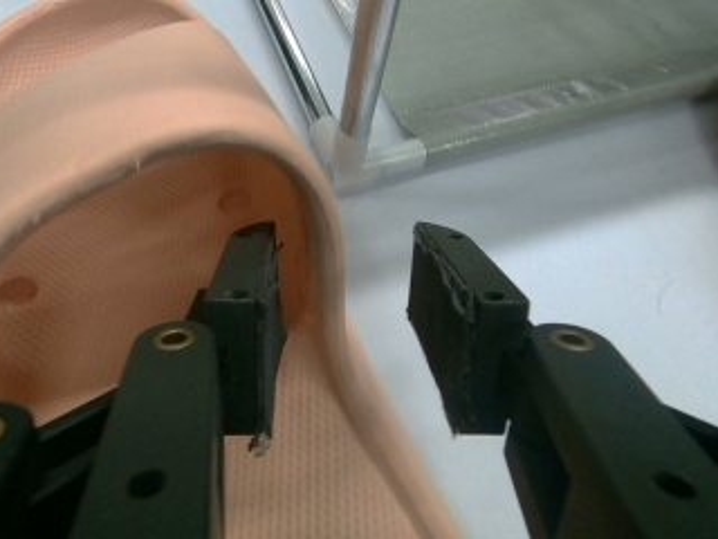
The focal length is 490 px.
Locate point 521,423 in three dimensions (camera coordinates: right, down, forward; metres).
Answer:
(0.025, 0.024, 0.079)

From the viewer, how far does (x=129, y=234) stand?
13.8 cm

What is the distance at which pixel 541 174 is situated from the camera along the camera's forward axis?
0.630ft

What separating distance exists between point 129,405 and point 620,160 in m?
0.20

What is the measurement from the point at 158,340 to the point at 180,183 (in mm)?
85

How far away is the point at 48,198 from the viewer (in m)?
0.07

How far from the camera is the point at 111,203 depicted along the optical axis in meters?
0.14

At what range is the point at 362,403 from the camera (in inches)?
5.35

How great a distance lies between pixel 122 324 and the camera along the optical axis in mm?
128

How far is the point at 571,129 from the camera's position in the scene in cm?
20.4

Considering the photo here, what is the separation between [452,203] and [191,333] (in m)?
0.13

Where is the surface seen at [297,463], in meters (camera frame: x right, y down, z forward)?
(-0.017, 0.052, 0.129)

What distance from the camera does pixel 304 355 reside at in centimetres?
13.2

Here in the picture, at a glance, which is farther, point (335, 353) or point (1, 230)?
point (335, 353)

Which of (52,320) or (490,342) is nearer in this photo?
(490,342)

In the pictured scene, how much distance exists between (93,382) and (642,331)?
16.8 centimetres

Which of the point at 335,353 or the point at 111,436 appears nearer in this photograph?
the point at 111,436

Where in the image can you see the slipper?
(95, 158)
